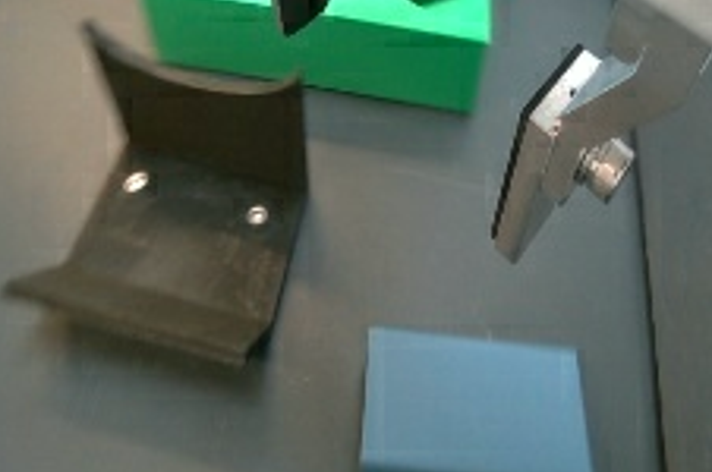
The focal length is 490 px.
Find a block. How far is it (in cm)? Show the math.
Pixel: (502, 423)
Endpoints: (368, 407), (584, 431)
Size in the image = √((584 − 368)² + (431 − 407)²) = 217 px
True size ≈ 9.7 cm
Depth = focal length × true size / size in the image = 490 × 9.7 / 217 = 21.9 cm
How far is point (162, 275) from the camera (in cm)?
26.8
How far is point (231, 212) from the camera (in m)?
0.289
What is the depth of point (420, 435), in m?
0.214
